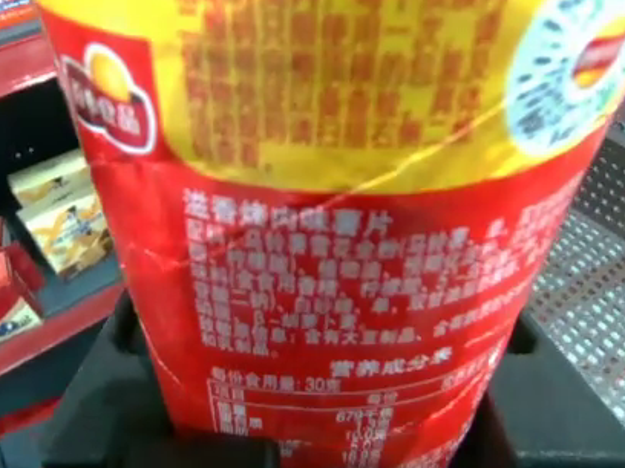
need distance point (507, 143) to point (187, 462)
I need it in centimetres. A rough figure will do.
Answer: 6 centimetres
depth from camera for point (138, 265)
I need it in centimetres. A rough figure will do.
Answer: 6 centimetres
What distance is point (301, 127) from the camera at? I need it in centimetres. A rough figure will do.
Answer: 4 centimetres
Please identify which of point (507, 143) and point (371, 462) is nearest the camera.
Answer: Point (507, 143)
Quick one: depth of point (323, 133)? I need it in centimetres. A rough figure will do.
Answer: 4 centimetres
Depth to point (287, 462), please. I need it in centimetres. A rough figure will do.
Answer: 7 centimetres
